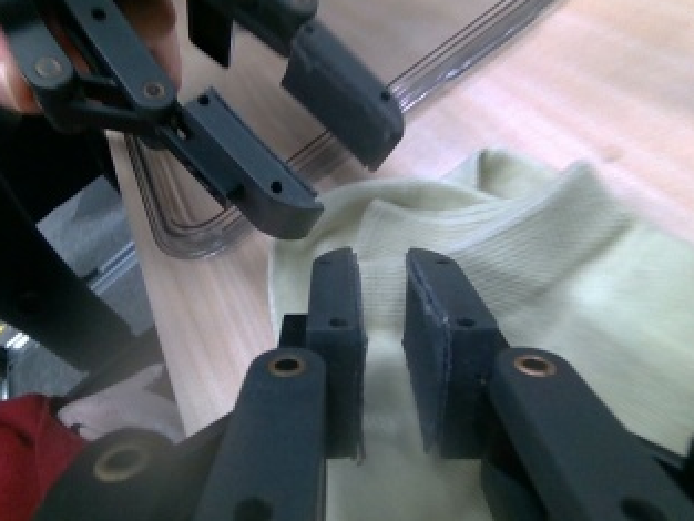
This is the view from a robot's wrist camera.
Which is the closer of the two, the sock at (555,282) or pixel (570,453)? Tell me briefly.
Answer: It's pixel (570,453).
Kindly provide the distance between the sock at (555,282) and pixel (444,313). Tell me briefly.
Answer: I get 0.038 meters.
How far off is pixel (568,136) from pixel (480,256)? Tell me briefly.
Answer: roughly 0.067 meters
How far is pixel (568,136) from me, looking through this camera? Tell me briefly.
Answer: Approximately 0.147 meters.
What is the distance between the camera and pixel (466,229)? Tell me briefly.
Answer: Looks like 0.118 meters.
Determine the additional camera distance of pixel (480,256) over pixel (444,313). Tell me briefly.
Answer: Depth difference is 0.031 meters.
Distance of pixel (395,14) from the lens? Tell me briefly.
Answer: Depth: 0.216 meters.
